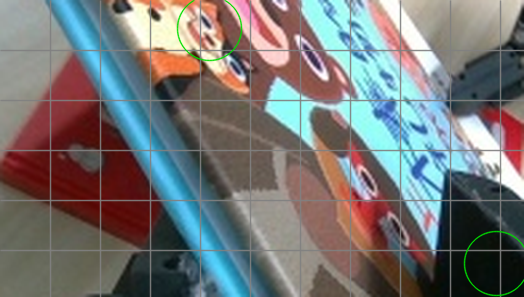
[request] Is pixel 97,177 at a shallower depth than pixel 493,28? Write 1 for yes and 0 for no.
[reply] 1
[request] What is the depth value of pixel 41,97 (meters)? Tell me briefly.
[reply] 0.239 m or so.
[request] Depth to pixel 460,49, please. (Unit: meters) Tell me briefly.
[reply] 0.374 m, roughly.
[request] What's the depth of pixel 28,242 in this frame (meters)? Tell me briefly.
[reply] Looks like 0.215 m.
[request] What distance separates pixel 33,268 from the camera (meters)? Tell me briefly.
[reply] Depth: 0.212 m.
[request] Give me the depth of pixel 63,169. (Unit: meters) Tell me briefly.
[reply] Around 0.221 m.
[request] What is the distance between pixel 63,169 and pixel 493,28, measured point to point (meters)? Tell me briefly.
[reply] Approximately 0.310 m.
